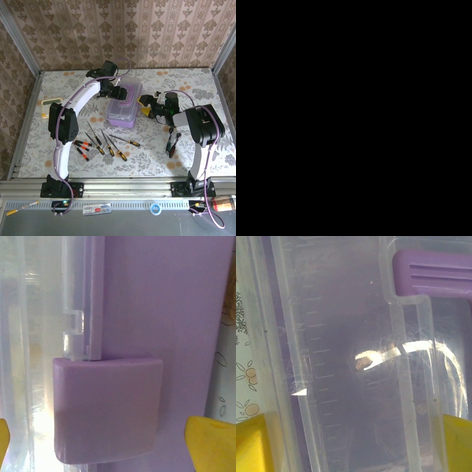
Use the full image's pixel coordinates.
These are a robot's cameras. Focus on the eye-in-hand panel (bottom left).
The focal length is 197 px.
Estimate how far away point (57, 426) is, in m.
0.078
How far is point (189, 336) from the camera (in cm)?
9.3
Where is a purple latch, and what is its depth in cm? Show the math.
Location: (105, 407)
Opposite edges: (54, 411), (158, 411)
Size in the image = 158 − 54 = 104 px
Physical size ≈ 4.4 cm
Depth = focal length × physical size ÷ size in the image = 197 × 4.4 ÷ 104 = 8.3 cm
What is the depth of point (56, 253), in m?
0.076
